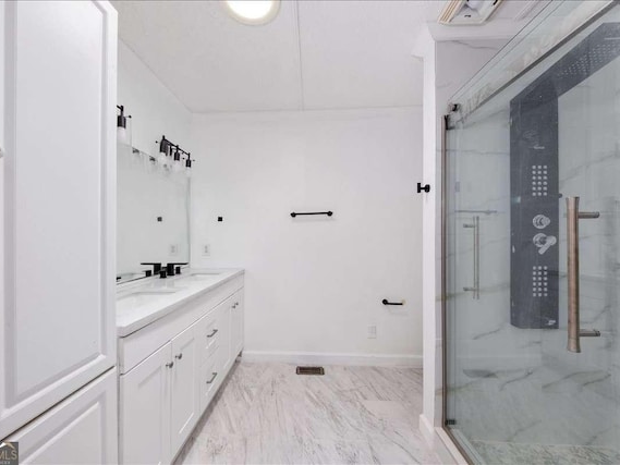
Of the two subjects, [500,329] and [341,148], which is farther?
[341,148]

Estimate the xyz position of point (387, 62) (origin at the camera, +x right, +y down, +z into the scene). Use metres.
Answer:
(0.51, -1.14, 1.83)

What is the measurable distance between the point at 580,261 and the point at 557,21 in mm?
968

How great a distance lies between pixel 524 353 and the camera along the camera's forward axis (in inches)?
50.9

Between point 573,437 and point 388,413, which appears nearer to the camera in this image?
point 573,437

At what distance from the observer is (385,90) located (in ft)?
7.20

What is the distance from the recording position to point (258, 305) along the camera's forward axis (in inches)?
98.5

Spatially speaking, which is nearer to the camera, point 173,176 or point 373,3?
point 373,3

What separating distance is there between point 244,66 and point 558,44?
5.41 ft

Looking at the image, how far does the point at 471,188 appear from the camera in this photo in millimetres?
1494

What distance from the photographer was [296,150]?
252cm

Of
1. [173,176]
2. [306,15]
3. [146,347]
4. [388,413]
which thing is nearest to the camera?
[146,347]

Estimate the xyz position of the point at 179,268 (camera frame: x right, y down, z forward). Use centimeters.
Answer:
(-108, 29, 215)

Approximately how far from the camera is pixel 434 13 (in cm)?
142

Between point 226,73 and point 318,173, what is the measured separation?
3.58ft

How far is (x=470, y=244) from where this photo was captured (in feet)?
4.89

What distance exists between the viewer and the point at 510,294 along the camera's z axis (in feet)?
4.46

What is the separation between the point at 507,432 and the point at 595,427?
0.35 m

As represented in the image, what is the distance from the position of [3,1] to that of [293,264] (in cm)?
218

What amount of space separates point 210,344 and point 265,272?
0.95m

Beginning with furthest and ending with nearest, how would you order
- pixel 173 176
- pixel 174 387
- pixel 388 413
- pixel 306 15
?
pixel 173 176
pixel 388 413
pixel 306 15
pixel 174 387

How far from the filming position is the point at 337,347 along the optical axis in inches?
97.6

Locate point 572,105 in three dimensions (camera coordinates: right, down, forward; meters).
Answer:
(1.14, -0.56, 1.23)
